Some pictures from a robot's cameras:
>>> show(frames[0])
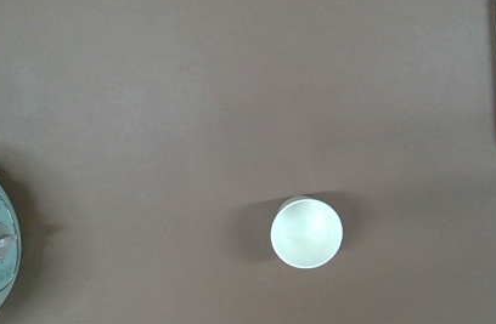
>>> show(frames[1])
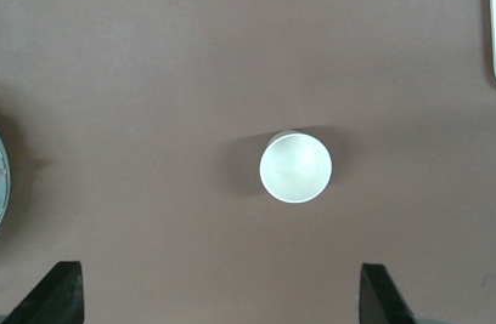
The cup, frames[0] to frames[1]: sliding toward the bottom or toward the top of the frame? toward the top
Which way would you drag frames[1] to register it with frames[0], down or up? down
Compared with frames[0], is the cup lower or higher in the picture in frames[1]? higher
